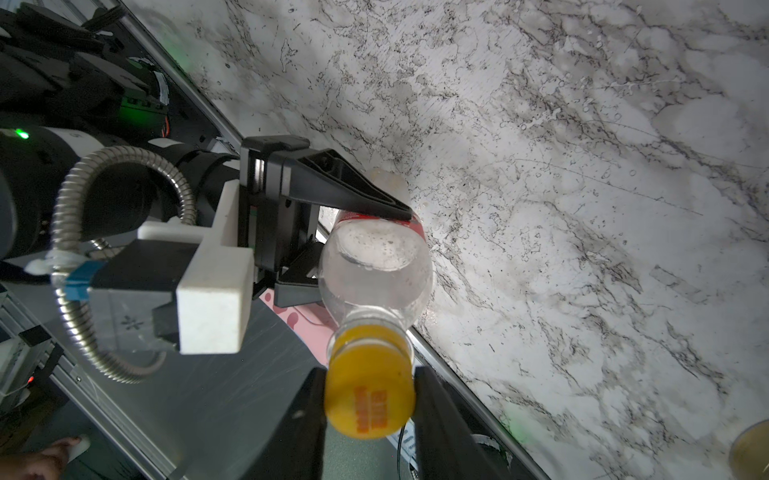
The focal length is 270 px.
Which way does the red label at (345,215) need to move relative to the camera to reach the orange-yellow cap at (369,382), farther or closer?
closer
Is the gripper's aim within 0.6 inches of the red label at (345,215)? Write 1 for yes and 0 for no.
0
To reach the orange-yellow cap at (369,382) in this image, which way should the red label at (345,215) go vertically?
down
